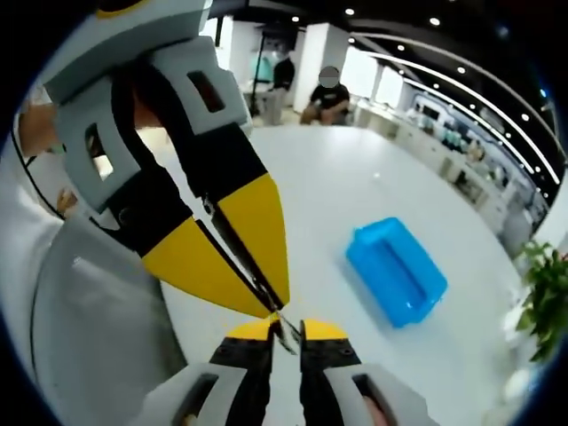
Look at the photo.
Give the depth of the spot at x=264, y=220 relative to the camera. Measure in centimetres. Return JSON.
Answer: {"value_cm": 6.0}
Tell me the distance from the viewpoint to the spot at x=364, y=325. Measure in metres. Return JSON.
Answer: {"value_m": 0.221}
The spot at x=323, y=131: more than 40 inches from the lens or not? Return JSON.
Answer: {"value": false}
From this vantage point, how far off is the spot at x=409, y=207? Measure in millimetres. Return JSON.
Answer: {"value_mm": 443}
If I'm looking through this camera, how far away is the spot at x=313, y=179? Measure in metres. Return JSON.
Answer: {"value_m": 0.444}
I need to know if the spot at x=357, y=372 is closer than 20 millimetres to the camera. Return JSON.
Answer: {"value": false}
